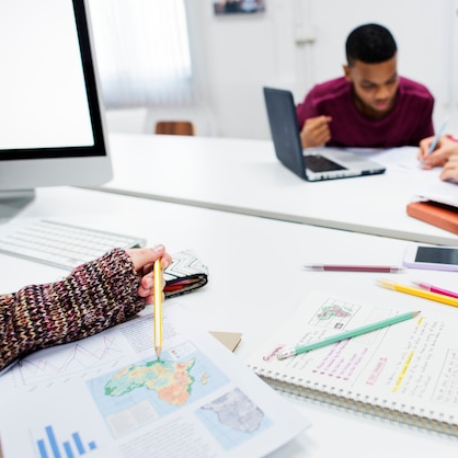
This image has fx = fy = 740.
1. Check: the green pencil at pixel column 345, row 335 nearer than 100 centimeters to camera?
yes
